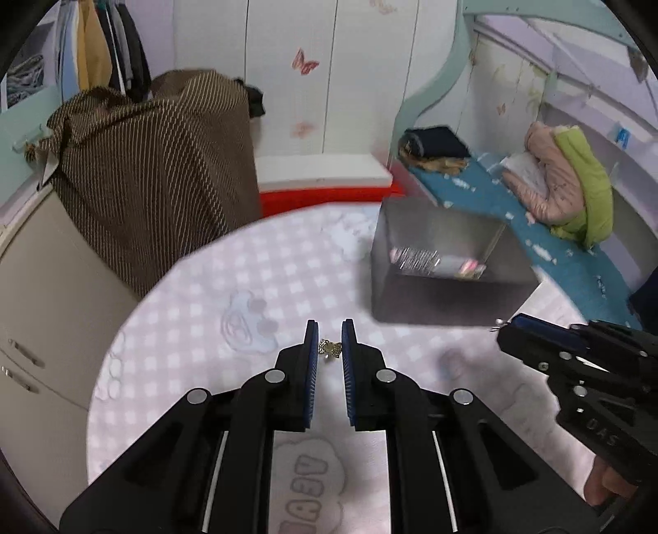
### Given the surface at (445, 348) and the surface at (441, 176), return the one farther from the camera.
The surface at (441, 176).

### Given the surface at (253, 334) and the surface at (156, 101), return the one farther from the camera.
The surface at (156, 101).

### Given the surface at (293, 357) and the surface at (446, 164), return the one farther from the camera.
The surface at (446, 164).

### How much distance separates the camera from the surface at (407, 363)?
About 18.4cm.

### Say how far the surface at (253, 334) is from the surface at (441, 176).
About 116.0cm.

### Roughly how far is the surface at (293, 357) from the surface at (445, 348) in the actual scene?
About 15.4cm.

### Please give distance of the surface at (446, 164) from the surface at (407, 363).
About 114.3cm.

